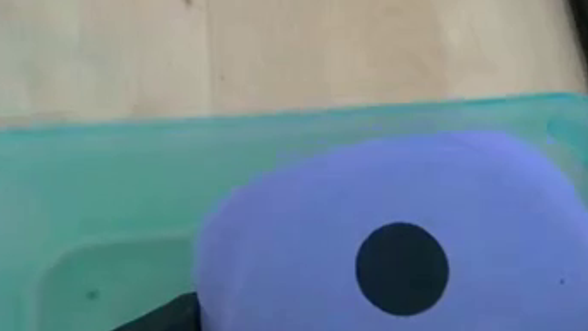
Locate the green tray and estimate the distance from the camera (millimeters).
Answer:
(11,237), 190 millimeters

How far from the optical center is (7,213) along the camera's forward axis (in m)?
0.193

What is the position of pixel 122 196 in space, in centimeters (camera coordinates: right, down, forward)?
(-5.8, 1.1, 19.7)

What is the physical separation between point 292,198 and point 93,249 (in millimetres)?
116

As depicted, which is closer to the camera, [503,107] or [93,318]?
[503,107]

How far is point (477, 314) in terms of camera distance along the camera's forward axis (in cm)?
9.1

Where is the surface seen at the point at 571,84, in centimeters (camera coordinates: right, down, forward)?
(11.8, -3.4, 22.7)

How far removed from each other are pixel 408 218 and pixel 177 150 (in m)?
0.127

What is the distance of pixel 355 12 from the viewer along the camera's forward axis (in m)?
0.234

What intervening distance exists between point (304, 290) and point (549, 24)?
0.200m

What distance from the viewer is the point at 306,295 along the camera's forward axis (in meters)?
0.093

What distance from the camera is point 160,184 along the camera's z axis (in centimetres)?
20.0

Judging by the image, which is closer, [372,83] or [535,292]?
[535,292]

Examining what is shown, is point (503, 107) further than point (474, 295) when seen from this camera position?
Yes

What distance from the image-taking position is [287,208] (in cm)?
9.6

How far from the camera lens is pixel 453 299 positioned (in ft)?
0.300

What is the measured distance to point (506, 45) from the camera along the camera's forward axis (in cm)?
23.2
